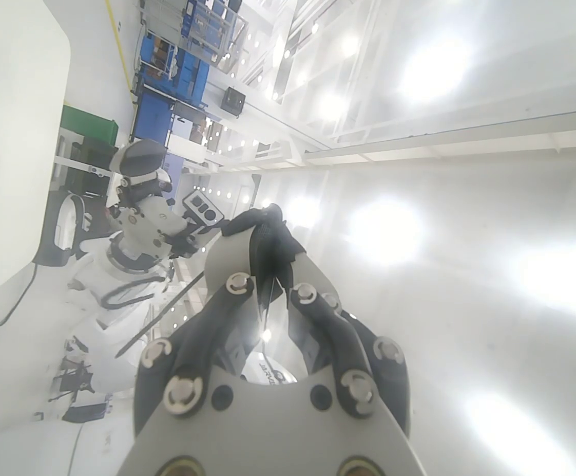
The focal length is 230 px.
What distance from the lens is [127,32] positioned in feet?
10.111

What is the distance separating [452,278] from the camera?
7.358 ft

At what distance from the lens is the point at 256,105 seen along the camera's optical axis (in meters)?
3.894

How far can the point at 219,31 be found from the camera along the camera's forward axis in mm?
4016

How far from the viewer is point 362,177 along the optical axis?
11.288ft

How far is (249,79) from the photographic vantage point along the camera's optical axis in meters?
6.040

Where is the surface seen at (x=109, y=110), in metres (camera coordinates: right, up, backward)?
(-2.519, 1.786, -3.074)

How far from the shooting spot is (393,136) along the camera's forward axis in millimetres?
2823

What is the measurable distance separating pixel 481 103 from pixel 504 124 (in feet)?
2.406

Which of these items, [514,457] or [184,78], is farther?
[184,78]

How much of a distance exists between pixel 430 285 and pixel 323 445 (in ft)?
9.238

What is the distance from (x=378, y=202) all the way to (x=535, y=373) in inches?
80.56

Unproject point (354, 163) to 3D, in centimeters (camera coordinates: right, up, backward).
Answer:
(95.4, 108.0, -334.0)

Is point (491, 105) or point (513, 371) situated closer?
point (513, 371)

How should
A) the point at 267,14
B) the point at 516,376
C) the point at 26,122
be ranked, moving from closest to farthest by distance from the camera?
the point at 26,122
the point at 516,376
the point at 267,14

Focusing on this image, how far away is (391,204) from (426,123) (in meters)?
0.925

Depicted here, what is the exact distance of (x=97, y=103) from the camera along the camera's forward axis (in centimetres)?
256.9
